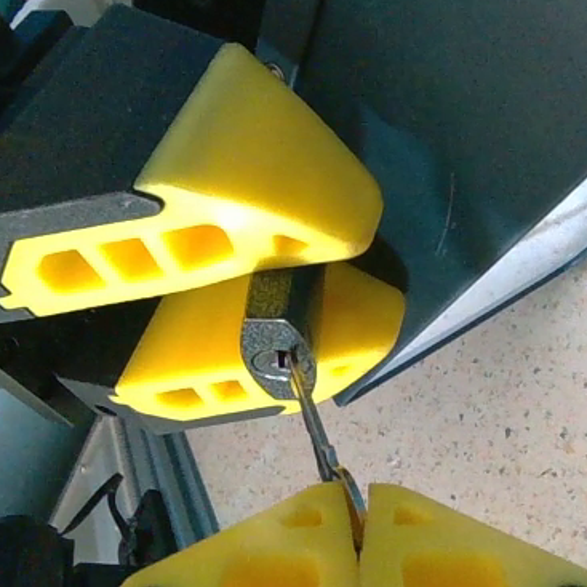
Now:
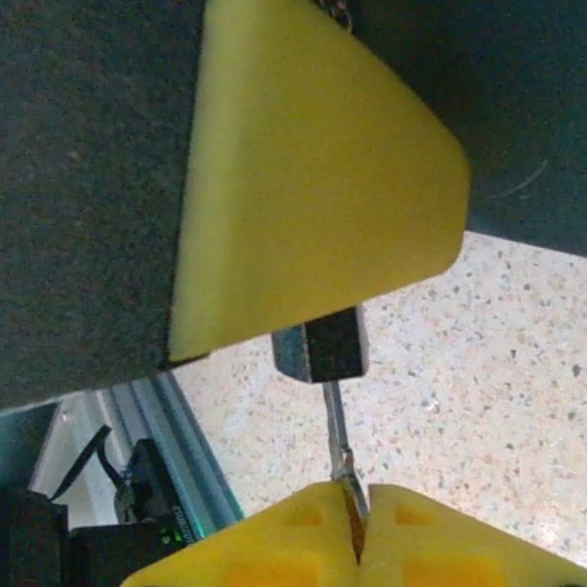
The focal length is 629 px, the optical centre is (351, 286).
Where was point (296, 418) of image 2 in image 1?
[284, 472]
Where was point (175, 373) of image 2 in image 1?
[186, 433]
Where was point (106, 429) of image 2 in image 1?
[118, 476]
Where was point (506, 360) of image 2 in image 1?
[455, 423]
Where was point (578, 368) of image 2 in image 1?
[509, 430]
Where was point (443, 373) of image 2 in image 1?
[406, 433]
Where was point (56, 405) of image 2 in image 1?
[76, 457]
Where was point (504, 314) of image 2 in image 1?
[457, 383]
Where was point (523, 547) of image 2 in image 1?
on the gripper
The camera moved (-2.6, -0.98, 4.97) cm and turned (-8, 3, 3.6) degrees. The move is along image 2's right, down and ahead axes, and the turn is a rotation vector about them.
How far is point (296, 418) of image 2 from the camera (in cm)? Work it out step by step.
Match in image 1: (284, 472)
Lens distortion: small
Corrected for the turn = (284, 472) rotated by (8, -3, -3.6) degrees = (262, 385)
Disparity in x = 262 - 296 = -34 px
Pixels from centre = 262 - 351 = -89 px
Depth = (focal length * move right - pixels from centre * move ahead) / disparity = (629 * (-2.6) - (-89) * 4.97) / (-34) = (-1635.4 - (-442.33)) / (-34) = -1193.07 / (-34) = 35.1 cm
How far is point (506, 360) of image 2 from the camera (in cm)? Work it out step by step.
Match in image 1: (455, 423)
Lens distortion: small
Corrected for the turn = (455, 423) rotated by (8, -3, -3.6) degrees = (425, 327)
Disparity in x = 425 - 506 = -81 px
Pixels from centre = 425 - 351 = 74 px
Depth = (focal length * move right - pixels from centre * move ahead) / disparity = (629 * (-2.6) - 74 * 4.97) / (-81) = (-1635.4 - 367.78) / (-81) = -2003.18 / (-81) = 24.7 cm
